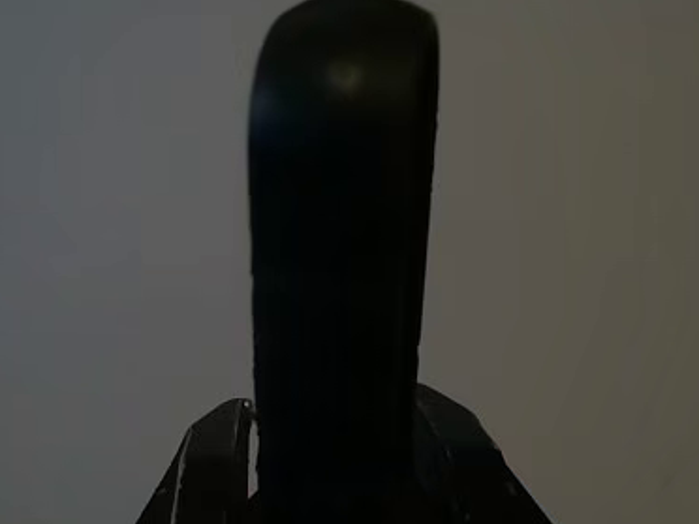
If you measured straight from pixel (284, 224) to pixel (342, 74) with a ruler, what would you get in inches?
0.5

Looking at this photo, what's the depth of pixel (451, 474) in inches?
3.2

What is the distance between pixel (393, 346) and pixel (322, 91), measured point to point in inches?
0.9

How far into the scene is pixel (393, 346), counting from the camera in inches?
2.7

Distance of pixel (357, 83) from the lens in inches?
2.5

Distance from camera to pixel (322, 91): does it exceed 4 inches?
nope

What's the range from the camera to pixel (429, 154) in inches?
2.7

